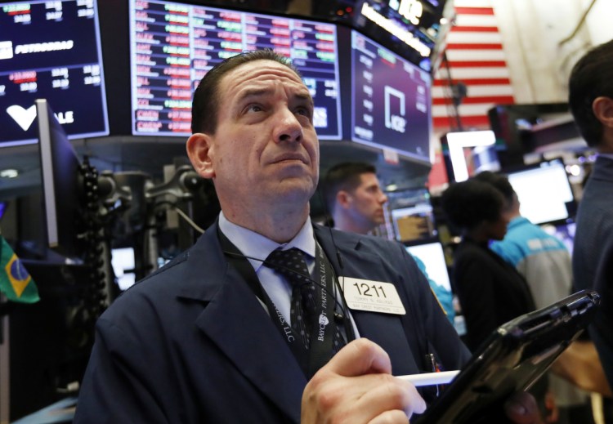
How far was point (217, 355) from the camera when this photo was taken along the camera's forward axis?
3.37 feet

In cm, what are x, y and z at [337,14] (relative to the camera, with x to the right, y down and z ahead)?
(17, -111, 293)

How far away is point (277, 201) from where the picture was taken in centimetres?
124

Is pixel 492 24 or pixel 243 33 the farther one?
pixel 492 24

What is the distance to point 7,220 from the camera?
7.43 ft

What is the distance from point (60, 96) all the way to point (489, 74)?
6240 millimetres

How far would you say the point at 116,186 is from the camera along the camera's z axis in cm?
196

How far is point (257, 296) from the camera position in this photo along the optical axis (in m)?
1.16

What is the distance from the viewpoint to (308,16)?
9.37 feet

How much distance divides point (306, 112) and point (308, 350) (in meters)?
0.68

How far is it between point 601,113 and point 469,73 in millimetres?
5710

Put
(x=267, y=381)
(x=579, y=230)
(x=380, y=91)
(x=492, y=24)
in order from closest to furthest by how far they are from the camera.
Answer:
(x=267, y=381)
(x=579, y=230)
(x=380, y=91)
(x=492, y=24)

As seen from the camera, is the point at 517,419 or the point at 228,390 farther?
the point at 228,390

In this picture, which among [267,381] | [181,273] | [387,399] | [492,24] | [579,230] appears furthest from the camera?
[492,24]

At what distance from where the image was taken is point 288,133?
1286 millimetres

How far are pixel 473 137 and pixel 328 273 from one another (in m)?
3.99

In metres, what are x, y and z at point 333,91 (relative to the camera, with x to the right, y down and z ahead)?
(0.15, -0.67, 2.93)

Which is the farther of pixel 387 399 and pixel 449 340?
pixel 449 340

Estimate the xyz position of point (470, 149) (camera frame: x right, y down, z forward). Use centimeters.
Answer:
(180, -69, 574)

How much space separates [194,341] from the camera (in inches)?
40.9

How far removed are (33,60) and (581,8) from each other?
314 inches

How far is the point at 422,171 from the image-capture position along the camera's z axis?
3.71 m

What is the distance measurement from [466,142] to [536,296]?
88.5 inches
